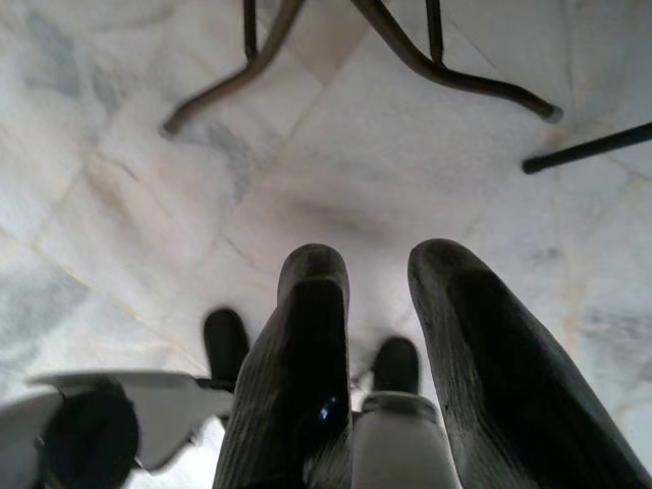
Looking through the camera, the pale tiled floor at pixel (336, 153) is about 65.8 centimeters away.
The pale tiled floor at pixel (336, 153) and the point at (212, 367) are 38.2 centimeters apart.
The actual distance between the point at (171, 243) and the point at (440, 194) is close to 44.1 centimeters.
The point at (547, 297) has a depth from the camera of 61.6 centimeters.
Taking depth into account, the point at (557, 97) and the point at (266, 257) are 51.9 centimeters apart.
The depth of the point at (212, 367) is 61.7 centimeters.
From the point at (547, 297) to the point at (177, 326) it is 57.8 centimeters.
